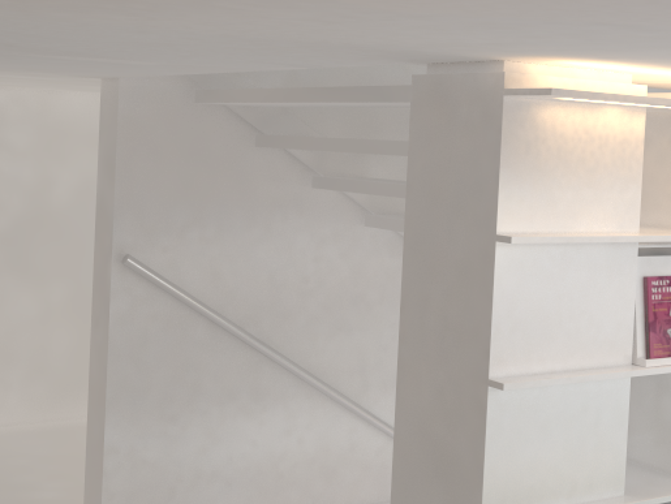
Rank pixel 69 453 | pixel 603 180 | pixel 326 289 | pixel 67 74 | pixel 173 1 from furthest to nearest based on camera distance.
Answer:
pixel 69 453 → pixel 326 289 → pixel 67 74 → pixel 603 180 → pixel 173 1

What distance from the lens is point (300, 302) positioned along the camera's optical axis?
16.3 feet

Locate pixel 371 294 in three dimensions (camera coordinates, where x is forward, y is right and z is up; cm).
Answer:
(516, 16, -19)

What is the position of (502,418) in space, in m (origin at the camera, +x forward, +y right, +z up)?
(2.67, 0.38, -0.38)

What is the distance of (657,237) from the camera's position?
283 cm

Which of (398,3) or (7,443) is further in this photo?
(7,443)

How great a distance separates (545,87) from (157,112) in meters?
2.20

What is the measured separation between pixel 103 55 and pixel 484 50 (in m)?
1.21

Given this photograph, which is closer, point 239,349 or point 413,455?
point 413,455

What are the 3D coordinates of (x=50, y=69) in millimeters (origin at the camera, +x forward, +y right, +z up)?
(4039, -1004, 642)

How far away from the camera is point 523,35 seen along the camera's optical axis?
2029 millimetres

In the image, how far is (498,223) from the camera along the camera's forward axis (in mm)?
2604

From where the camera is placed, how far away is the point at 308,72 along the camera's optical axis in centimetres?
482

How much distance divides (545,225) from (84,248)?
13.8ft

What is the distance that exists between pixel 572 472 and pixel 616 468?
0.15 meters

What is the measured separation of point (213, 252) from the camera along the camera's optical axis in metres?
4.70

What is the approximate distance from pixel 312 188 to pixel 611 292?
227 cm

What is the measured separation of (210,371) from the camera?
4.75 metres

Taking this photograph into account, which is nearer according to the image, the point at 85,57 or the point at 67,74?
the point at 85,57

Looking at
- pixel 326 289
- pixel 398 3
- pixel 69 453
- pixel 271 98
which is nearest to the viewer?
pixel 398 3

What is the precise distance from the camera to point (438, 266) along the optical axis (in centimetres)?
278

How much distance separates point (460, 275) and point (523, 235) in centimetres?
18

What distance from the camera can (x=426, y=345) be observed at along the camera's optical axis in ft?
9.27
